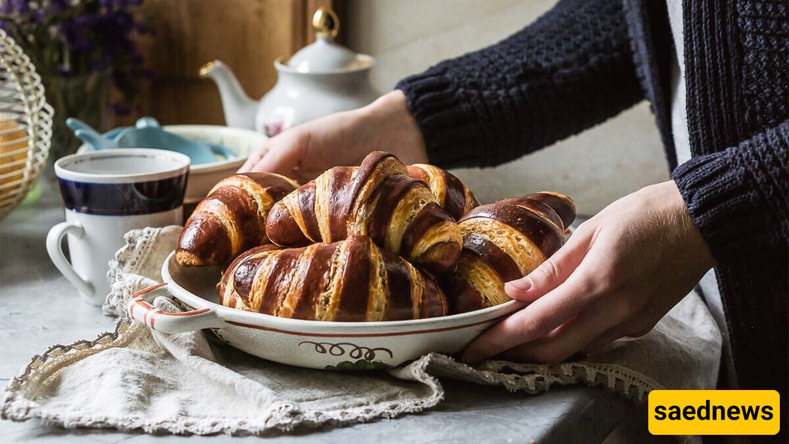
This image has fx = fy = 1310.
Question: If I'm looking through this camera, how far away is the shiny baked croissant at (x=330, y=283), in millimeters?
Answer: 825 millimeters

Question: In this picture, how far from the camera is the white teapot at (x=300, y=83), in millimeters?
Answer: 1327 millimeters

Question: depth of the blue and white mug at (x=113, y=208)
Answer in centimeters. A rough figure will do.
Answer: 99 centimeters

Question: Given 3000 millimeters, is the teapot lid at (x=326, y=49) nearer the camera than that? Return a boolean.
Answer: true

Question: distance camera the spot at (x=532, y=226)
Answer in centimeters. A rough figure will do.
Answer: 88 centimeters

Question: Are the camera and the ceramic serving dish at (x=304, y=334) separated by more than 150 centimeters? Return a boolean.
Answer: false

